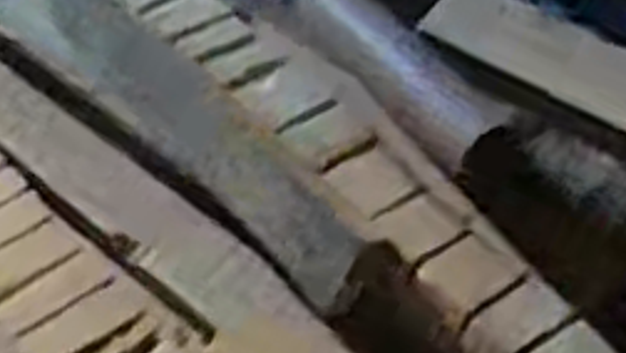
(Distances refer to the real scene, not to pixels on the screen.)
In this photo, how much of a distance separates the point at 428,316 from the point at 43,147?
188 mm

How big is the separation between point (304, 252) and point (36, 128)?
0.472 feet

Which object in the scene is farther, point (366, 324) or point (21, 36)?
point (21, 36)

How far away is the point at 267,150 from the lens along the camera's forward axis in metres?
0.534

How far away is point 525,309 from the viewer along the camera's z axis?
0.513 m

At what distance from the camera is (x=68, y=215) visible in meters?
0.578

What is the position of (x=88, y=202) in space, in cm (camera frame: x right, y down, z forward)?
(-9.4, 1.1, 58.0)

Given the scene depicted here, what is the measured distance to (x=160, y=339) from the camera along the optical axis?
544mm

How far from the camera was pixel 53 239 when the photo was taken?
0.569 meters

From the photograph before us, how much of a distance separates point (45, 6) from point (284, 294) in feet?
0.579

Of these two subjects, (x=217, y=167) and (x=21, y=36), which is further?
(x=21, y=36)

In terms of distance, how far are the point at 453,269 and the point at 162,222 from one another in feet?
0.421

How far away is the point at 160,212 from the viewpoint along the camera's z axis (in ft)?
1.892

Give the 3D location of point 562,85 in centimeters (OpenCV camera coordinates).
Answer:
(10.6, -3.9, 60.8)

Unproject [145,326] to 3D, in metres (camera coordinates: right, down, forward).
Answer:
(-0.066, 0.059, 0.543)

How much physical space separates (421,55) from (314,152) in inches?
3.55

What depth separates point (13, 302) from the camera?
1.761 feet

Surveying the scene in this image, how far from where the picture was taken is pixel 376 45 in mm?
603

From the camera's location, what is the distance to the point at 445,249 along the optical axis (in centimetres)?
52.2

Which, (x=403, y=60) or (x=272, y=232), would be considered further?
(x=403, y=60)

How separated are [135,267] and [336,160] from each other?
0.097 meters
